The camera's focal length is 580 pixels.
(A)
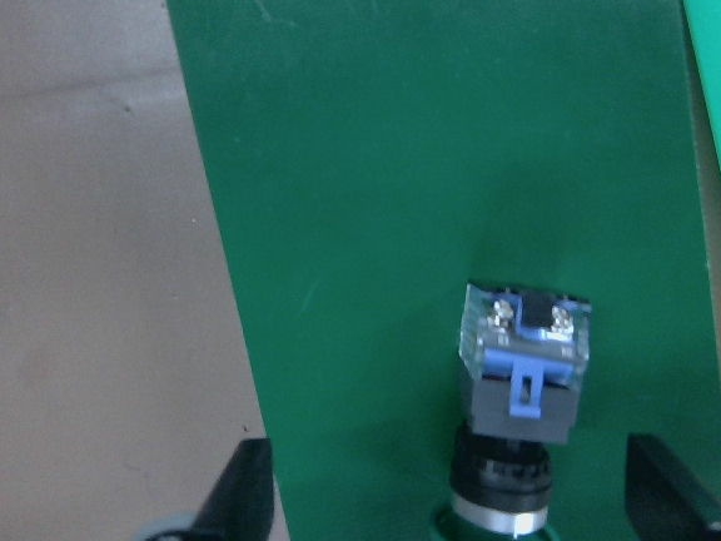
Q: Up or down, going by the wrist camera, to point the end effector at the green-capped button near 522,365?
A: up
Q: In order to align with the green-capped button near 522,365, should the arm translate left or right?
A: right
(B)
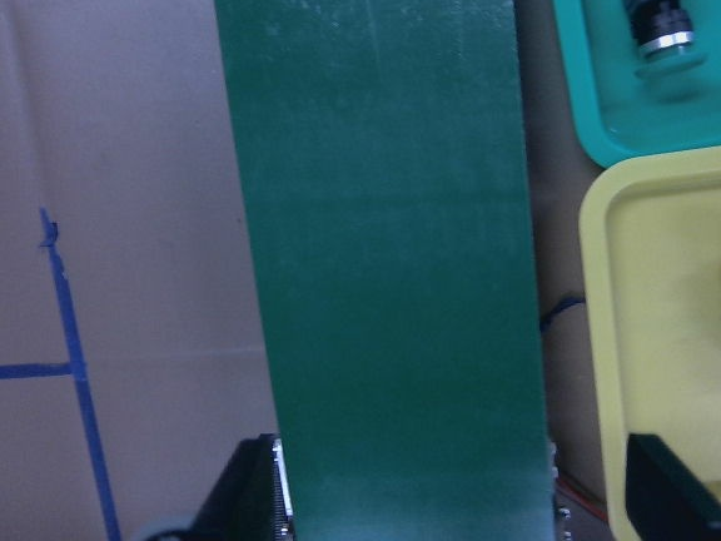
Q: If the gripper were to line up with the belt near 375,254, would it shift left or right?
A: left
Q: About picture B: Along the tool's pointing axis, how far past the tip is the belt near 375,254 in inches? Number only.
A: 5.9
